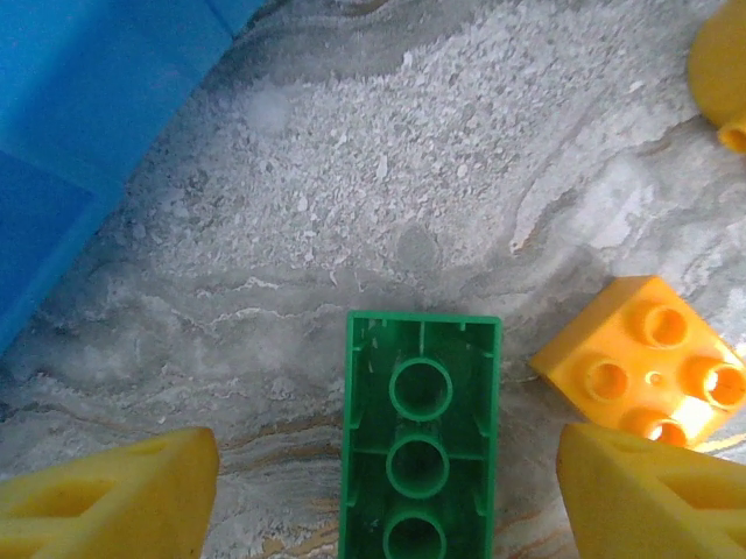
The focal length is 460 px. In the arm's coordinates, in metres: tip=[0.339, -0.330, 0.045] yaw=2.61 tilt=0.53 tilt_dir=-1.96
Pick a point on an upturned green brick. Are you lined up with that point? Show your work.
Upturned green brick: pixel (419, 431)
Going straight down, the gripper lands at: (387, 442)
Gap right in the picture ≈ 0.006 m
Gap up in the picture ≈ 0.004 m
Picture right, in the arm's axes = (cos(yaw), sin(yaw)) = (cos(2.61), sin(2.61)) = (-0.862, 0.507)
Picture up, in the arm's axes = (-sin(yaw), cos(yaw)) = (-0.507, -0.862)
Move = gap right × picture right + gap up × picture up = 0.006 × (-0.862, 0.507) + 0.004 × (-0.507, -0.862) = (-0.007, 0.000) m
New position = tip + move = (0.339, -0.330) + (-0.007, 0.000) = (0.332, -0.330) m
Length of the move = √((-0.007)² + 0.000²) = 0.007 m
Lined up (within 0.02 m)? 0.007 < 0.02, so yes
